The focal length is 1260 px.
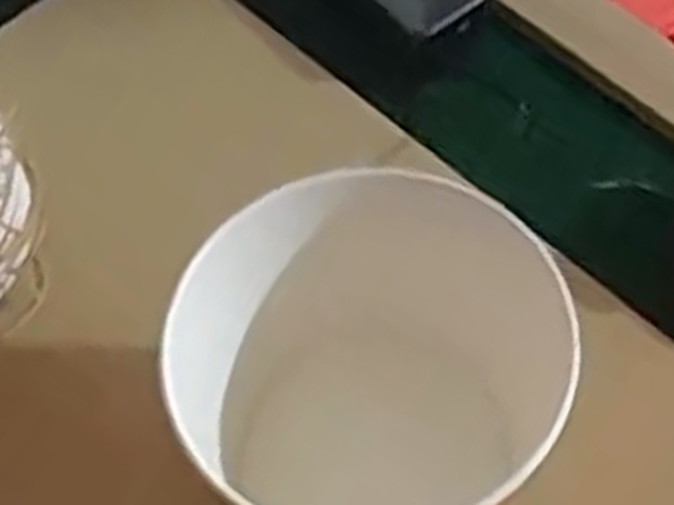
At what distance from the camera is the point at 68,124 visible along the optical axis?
711 mm

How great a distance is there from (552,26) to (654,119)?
88 mm

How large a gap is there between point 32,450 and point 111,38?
0.798ft

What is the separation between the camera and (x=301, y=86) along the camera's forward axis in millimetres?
741

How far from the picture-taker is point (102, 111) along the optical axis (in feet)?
2.361

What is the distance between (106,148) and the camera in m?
0.707

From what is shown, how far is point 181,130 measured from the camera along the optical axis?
28.37 inches

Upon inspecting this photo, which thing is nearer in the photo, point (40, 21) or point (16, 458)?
point (16, 458)

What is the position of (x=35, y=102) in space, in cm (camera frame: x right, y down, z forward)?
(-16.6, -8.3, 71.2)

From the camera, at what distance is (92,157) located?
0.703 m

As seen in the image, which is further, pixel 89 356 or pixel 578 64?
pixel 578 64

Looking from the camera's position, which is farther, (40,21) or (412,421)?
(40,21)

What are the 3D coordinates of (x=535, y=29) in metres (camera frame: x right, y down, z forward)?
(0.119, -0.134, 0.754)

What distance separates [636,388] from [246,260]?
0.234 m

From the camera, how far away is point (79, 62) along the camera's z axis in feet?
2.393

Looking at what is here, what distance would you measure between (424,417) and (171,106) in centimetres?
23.7

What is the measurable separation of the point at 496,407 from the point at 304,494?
0.348 ft

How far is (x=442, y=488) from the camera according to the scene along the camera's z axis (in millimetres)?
625

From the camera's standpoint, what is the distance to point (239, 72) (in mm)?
747

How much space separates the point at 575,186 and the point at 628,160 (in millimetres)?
32

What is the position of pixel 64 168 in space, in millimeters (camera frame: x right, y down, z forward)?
(-147, -45, 696)
